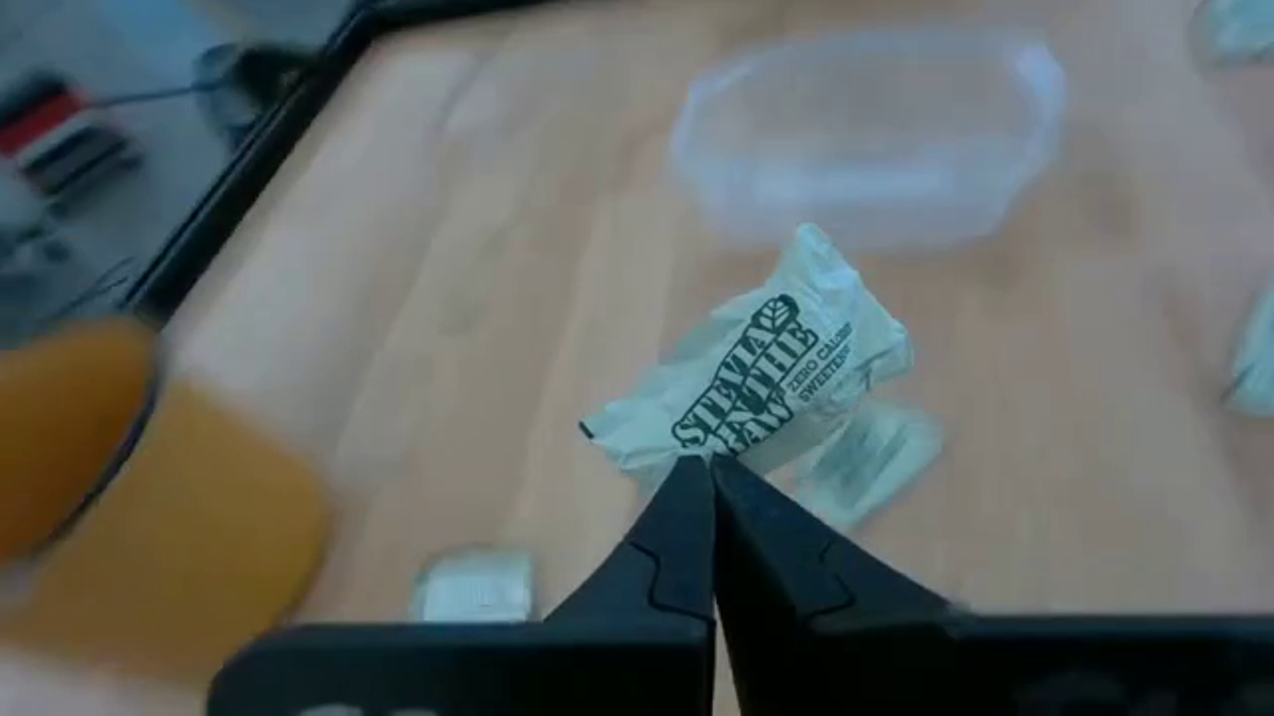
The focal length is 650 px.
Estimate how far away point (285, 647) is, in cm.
3.5
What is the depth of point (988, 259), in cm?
25.5
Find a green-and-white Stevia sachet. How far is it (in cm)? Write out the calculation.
Pixel: (759, 384)
Edge pixels: (644, 484), (864, 289)
Size in the image = √((864 - 644)² + (484 - 289)²) = 294 px
True size ≈ 5.2 cm
Distance from the camera = focal length × true size / size in the image = 650 × 5.2 / 294 = 11.5 cm
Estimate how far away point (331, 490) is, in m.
0.27
